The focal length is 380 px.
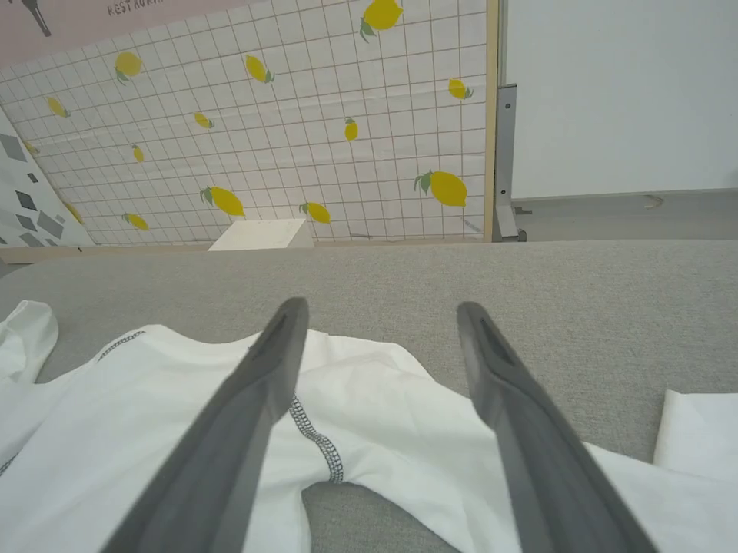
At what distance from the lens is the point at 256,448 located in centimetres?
7.2

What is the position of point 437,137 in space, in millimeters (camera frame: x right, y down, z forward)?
(148, -295, 804)

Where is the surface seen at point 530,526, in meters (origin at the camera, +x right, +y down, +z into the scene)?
(0.028, 0.043, 0.065)

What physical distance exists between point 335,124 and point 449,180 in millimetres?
282

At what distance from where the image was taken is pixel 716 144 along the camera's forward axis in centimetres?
85.9

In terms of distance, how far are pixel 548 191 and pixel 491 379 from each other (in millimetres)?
1067

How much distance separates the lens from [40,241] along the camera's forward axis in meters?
1.300

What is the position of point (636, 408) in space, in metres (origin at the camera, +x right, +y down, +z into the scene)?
(0.164, 0.081, 0.228)

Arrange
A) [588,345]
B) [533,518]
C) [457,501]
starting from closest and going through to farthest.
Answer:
[533,518] < [457,501] < [588,345]

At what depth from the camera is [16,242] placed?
52.67 inches

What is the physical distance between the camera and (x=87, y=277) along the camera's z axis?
49.1cm

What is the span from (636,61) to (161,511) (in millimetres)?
1087

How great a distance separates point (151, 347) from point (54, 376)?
0.112 metres

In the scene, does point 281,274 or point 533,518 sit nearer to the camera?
point 533,518

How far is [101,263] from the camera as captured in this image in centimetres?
52.2

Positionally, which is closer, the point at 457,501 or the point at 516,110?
the point at 457,501

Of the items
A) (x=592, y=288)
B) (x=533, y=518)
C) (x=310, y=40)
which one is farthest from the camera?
(x=310, y=40)

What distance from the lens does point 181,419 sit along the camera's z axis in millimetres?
259

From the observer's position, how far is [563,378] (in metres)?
0.252

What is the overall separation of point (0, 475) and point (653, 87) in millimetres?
1195

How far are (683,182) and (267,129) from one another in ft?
3.363

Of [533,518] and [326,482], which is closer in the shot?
[533,518]

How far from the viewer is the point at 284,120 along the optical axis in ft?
2.798
